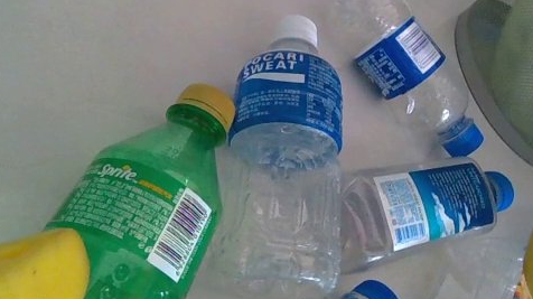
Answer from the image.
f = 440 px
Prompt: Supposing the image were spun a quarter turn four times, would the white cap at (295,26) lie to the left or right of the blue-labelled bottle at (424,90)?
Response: Left.

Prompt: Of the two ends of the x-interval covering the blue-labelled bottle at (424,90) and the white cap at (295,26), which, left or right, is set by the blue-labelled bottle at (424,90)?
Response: Right.

